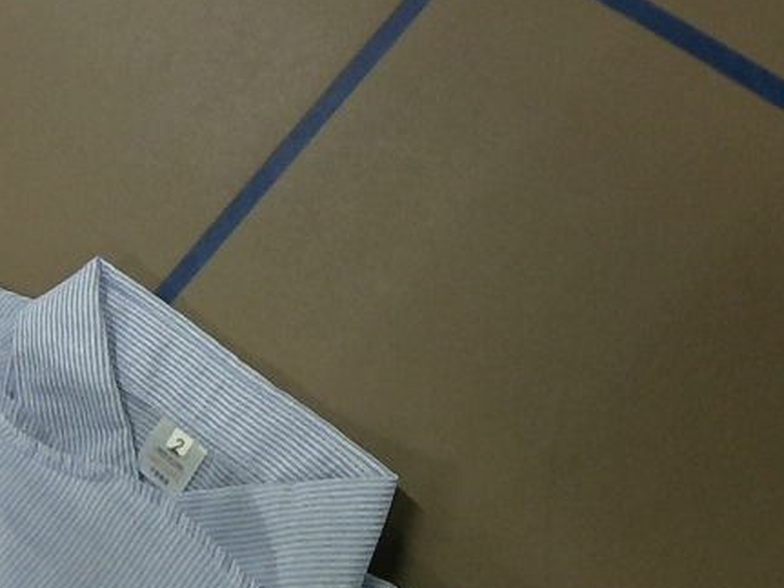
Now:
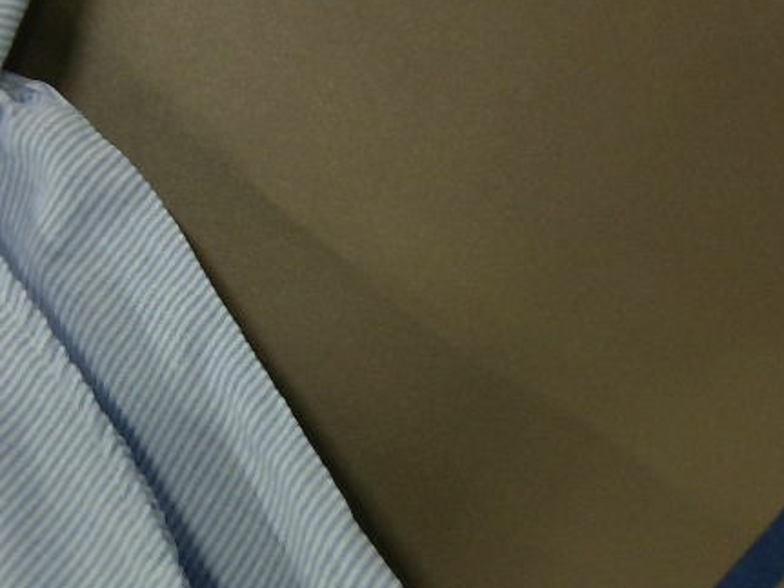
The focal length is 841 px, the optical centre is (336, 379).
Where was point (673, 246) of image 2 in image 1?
out of view
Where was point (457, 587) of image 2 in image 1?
out of view
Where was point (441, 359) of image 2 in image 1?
out of view
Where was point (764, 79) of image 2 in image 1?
out of view
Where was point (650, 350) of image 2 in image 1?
out of view
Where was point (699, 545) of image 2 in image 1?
out of view
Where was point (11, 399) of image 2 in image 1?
out of view
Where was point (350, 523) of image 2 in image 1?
out of view
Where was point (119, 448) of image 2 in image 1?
out of view
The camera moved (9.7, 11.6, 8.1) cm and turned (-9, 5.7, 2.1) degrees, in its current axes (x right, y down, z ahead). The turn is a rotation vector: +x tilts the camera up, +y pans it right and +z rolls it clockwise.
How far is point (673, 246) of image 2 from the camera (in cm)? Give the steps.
Same point in image 1: out of view, so can't triangulate
Depth by eye ≈ 19.8 cm
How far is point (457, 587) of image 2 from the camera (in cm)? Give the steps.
Same point in image 1: out of view, so can't triangulate
Depth by eye ≈ 20.3 cm
